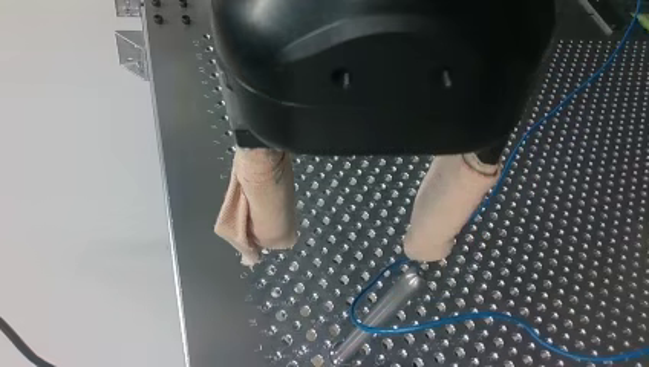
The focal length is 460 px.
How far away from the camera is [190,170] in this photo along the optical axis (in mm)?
427

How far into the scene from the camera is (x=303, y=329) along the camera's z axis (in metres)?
0.371

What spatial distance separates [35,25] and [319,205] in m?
0.396

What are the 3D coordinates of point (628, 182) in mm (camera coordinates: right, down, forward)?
(362, -18, 566)

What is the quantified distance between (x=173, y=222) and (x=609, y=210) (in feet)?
1.549

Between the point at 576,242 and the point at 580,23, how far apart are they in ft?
1.442

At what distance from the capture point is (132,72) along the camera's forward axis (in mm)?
528

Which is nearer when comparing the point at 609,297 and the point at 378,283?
the point at 378,283

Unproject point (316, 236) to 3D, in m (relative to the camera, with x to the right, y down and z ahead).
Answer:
(-0.012, 0.035, 0.420)

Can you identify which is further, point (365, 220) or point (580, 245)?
point (580, 245)

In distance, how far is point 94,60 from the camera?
519mm

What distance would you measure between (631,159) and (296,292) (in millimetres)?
477

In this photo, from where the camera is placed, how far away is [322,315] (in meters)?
0.381

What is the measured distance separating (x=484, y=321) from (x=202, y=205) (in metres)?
0.270

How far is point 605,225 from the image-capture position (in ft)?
1.700

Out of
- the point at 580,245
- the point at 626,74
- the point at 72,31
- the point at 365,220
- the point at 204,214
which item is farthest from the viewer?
the point at 626,74

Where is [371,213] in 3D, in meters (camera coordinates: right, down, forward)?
(0.040, 0.015, 0.447)

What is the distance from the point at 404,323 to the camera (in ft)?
1.297

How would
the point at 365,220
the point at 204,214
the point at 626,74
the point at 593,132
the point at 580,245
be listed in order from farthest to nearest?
the point at 626,74, the point at 593,132, the point at 580,245, the point at 365,220, the point at 204,214

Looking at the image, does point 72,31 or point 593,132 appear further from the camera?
point 593,132

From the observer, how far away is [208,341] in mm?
350

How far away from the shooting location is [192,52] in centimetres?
50.8

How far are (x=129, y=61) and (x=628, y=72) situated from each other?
27.63 inches
